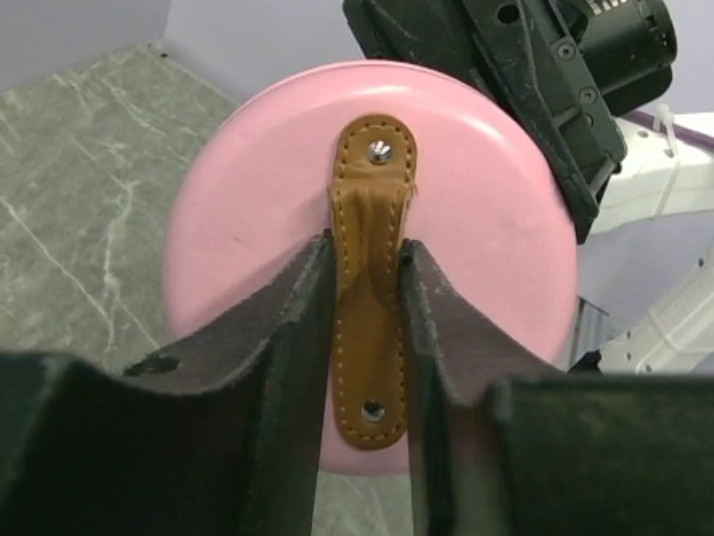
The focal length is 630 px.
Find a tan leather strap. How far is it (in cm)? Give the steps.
Location: (375, 160)
Endpoints: (363, 448), (375, 116)
Apparent size = sqrt((375 - 363)^2 + (448 - 116)^2) = 332 px
Physical size: about 7.7 cm
Depth = focal length * physical size / apparent size = 630 * 7.7 / 332 = 14.6 cm
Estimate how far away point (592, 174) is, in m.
0.206
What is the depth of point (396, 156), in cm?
14.4
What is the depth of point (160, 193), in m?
0.724
